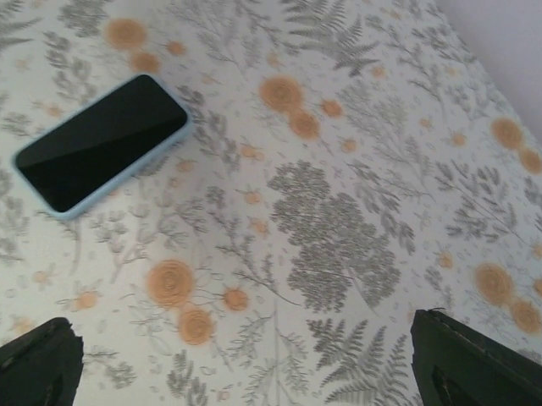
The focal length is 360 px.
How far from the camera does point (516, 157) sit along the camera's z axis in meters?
0.426

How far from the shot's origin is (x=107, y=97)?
0.323 meters

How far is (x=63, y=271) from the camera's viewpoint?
0.278 m

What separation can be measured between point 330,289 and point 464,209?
0.565ft

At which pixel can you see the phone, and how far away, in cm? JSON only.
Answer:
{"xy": [102, 140], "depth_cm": 30.8}

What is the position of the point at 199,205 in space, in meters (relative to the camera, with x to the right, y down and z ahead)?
(-0.065, 0.003, 0.322)

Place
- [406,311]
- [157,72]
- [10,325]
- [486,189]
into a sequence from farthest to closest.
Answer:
1. [486,189]
2. [157,72]
3. [406,311]
4. [10,325]

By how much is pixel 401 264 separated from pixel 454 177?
120mm

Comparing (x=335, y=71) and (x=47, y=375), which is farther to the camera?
(x=335, y=71)

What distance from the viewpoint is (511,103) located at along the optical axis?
46.2 centimetres

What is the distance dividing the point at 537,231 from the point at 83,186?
44.8cm

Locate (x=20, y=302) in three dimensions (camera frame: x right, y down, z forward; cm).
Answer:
(-19.3, 7.7, 26.3)

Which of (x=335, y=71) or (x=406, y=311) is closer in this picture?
(x=406, y=311)

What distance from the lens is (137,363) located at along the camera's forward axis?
269mm

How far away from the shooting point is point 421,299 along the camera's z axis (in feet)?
1.123

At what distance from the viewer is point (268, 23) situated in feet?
1.345

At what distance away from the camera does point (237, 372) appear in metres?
0.285

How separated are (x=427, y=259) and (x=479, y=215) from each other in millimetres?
83
